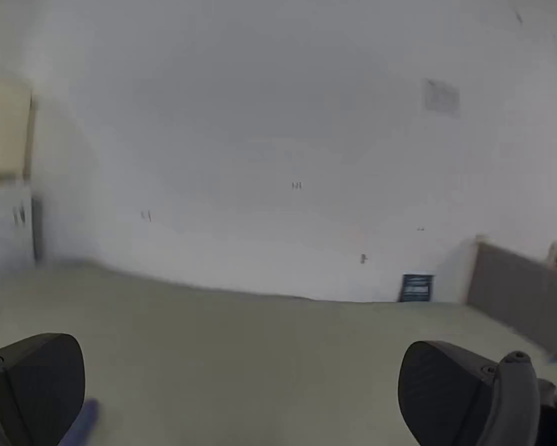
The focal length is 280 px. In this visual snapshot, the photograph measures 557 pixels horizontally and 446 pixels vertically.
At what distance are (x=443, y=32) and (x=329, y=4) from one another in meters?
0.586

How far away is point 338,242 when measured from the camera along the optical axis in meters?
1.201

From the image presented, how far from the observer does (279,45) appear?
3.456ft

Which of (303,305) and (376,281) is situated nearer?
(303,305)

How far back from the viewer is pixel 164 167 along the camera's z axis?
113.4 centimetres

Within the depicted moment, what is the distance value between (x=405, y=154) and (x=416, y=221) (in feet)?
0.982

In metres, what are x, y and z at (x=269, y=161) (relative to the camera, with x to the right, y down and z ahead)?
(-0.036, -0.253, 1.139)

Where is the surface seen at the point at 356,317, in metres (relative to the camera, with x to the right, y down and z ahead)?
(0.290, 0.344, 0.984)

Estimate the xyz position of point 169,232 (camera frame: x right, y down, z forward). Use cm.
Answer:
(-47.7, 4.5, 118.1)

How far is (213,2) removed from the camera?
1.006 metres

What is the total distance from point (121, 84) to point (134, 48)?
19.0cm

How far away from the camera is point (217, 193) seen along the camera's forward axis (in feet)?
3.797

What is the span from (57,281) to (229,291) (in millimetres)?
691

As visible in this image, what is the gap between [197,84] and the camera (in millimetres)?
1076

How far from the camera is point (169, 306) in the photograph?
0.886 m

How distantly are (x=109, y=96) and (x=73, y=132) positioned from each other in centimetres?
26.5

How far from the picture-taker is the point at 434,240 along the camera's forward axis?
1209mm

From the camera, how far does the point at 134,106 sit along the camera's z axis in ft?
3.556

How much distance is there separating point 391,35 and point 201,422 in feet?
4.983
